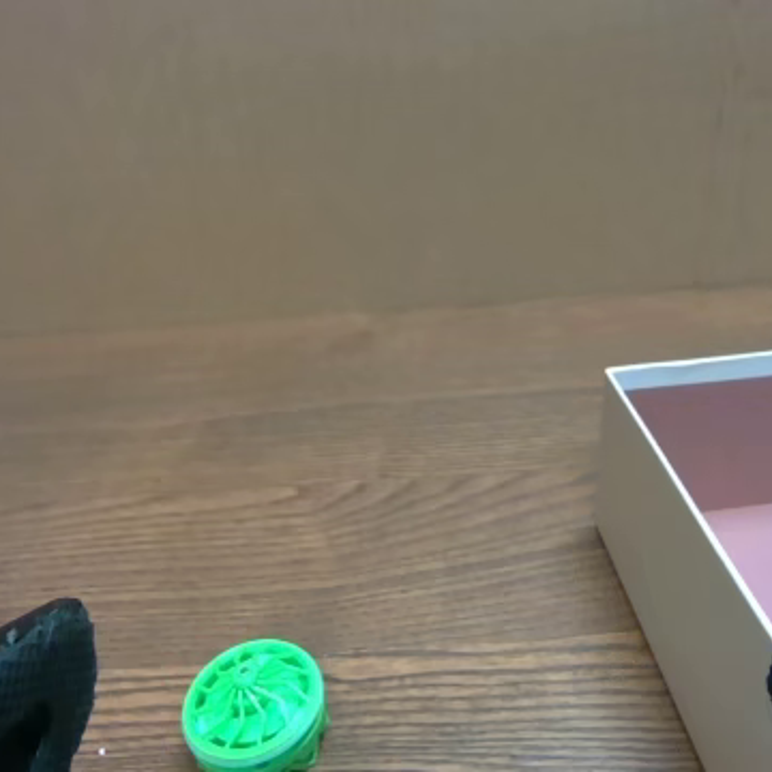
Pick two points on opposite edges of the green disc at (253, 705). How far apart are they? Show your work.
Actual size ~ 5.1 cm
Opposite edges: (183, 705), (324, 705)
Size in the image = 324 - 183 = 141 px
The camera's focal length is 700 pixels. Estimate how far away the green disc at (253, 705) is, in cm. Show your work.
Depth = focal length * actual size / size in the image = 700 * 5.1 / 141 = 25.3 cm
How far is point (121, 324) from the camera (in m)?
0.60
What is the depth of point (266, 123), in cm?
52.4
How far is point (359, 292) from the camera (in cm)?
59.7
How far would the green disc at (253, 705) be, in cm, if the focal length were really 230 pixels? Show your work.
Depth = focal length * actual size / size in the image = 230 * 5.1 / 141 = 8.3 cm
